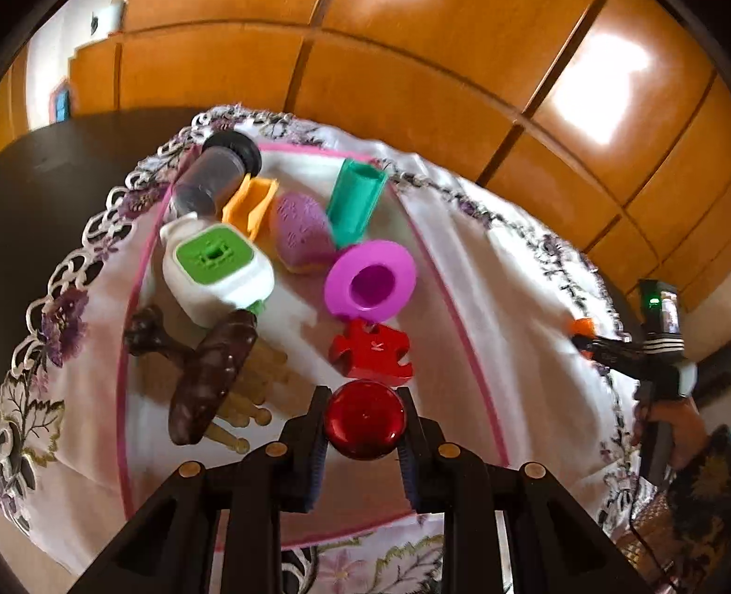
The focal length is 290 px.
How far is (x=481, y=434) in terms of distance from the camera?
14.4cm

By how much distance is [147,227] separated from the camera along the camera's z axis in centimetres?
17.3

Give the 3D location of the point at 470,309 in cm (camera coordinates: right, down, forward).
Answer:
(9.1, 1.0, 23.8)

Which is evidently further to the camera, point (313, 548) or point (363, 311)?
point (363, 311)

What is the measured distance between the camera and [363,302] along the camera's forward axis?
0.564ft

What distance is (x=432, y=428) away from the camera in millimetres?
87

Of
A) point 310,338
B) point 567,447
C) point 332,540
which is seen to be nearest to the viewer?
point 332,540

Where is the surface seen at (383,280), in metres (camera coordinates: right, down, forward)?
(0.011, -0.010, 0.172)

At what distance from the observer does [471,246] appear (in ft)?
1.009

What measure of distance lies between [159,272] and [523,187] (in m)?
0.610

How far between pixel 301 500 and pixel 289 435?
0.025 m

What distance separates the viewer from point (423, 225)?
28.9cm

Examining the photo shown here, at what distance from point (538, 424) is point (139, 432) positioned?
0.276 metres

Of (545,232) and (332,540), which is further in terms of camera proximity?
(545,232)

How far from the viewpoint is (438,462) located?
0.225 ft

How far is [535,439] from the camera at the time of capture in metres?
0.180

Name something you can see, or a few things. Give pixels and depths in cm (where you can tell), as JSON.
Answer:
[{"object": "purple dome", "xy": [300, 231], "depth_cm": 18.0}, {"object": "teal tube", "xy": [356, 201], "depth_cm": 20.4}, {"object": "pink-rimmed tray", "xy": [457, 331], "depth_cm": 17.4}, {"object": "shiny red ball", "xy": [366, 420]}, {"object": "magenta flanged ring", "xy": [370, 285]}, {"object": "dark jar", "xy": [213, 177], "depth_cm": 16.9}]

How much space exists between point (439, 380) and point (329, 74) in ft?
1.508
